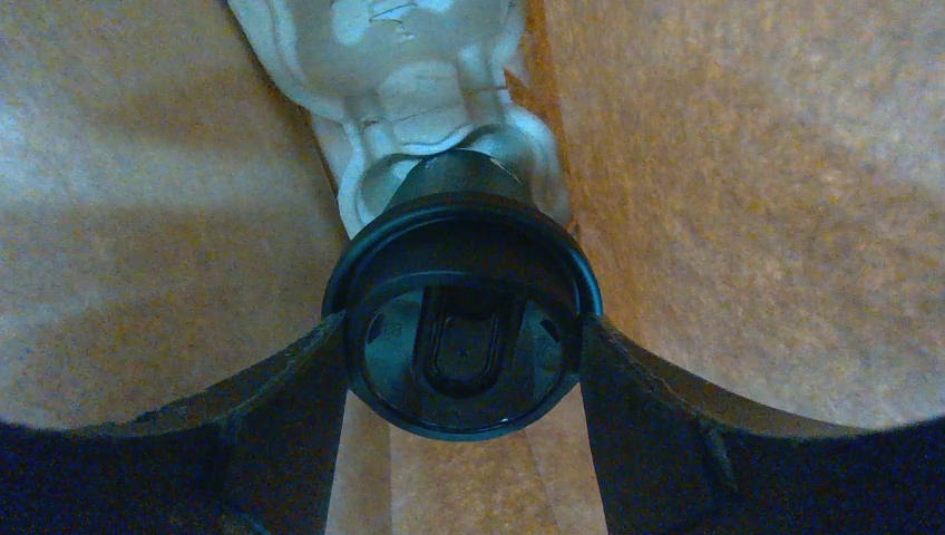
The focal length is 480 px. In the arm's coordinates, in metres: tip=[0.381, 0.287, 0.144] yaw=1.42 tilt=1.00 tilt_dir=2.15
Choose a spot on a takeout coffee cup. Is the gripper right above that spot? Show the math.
Takeout coffee cup: pixel (464, 328)
Where the gripper would land: (465, 323)
Offset right in the image ≈ -0.013 m
Offset up in the image ≈ 0.005 m
Image right, in the arm's axes = (cos(yaw), sin(yaw)) = (cos(1.42), sin(1.42)) = (0.150, 0.989)
Image up, in the arm's axes = (-sin(yaw), cos(yaw)) = (-0.989, 0.150)
Move = offset right × image right + offset up × image up = -0.013 × (0.150, 0.989) + 0.005 × (-0.989, 0.150) = (-0.007, -0.012) m
Target = tip + move = (0.381, 0.287) + (-0.007, -0.012) = (0.374, 0.275) m
Distance to move = √((-0.007)² + (-0.012)²) = 0.014 m
Lined up (within 0.02 m)? 0.014 < 0.02, so yes
